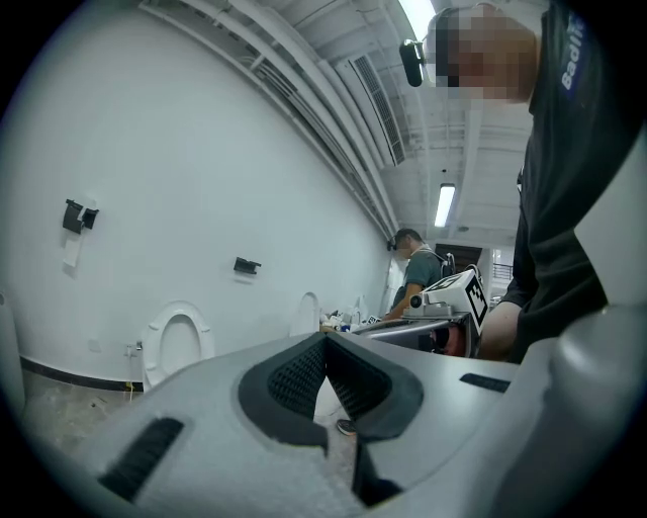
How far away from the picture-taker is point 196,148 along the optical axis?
0.683 meters

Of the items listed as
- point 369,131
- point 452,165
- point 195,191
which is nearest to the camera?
point 195,191

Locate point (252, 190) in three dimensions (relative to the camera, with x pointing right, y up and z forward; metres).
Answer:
(-0.549, 0.524, 1.072)

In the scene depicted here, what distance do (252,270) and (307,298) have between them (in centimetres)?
54.3

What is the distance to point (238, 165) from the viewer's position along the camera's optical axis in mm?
945

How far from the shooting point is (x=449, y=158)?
1402 millimetres

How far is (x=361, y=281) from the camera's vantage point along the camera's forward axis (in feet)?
9.697

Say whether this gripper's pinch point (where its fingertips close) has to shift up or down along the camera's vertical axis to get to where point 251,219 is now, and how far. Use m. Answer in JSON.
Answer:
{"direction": "up", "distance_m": 0.354}

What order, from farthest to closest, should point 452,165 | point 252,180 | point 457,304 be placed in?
1. point 452,165
2. point 252,180
3. point 457,304

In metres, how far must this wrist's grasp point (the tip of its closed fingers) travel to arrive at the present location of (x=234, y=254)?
1.125

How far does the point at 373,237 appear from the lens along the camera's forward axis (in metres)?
3.294

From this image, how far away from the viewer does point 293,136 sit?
1292 mm

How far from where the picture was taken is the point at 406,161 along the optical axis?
1.746 m

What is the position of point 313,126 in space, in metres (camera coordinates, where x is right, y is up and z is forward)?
(-0.096, 1.403, 1.339)

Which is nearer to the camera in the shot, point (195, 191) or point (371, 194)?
point (195, 191)

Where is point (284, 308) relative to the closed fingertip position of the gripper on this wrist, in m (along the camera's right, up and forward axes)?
(-0.388, -0.445, 1.343)

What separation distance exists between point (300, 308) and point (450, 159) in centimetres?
247.0

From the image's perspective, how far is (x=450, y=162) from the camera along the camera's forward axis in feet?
4.748

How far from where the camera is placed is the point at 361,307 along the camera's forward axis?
2772mm

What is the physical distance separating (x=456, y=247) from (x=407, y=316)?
429.9cm

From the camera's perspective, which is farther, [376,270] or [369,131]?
[376,270]

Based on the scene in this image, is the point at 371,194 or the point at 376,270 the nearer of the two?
the point at 371,194

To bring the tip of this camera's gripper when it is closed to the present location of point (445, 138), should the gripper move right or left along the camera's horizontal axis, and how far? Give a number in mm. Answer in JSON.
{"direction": "right", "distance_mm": 1386}

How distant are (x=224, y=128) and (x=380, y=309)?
519.4cm

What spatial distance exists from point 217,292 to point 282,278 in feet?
1.936

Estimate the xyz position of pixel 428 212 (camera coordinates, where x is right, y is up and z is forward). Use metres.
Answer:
(1.891, 0.810, 2.375)

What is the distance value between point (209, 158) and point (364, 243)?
2665 mm
